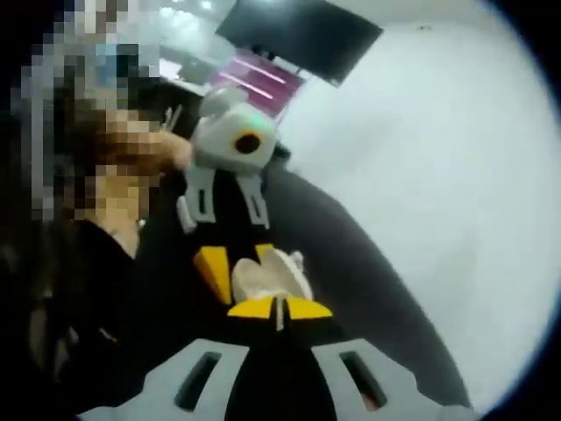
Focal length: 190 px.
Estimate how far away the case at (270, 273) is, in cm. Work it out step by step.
Physical size ≈ 5.5 cm
Edges: (231, 276), (304, 272)
Apparent size = √((304 − 231)² + (276 − 272)²) = 73 px
Depth = focal length × physical size ÷ apparent size = 190 × 5.5 ÷ 73 = 14.3 cm
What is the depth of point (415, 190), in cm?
56.5
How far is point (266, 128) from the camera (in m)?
0.157
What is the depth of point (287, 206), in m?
0.400
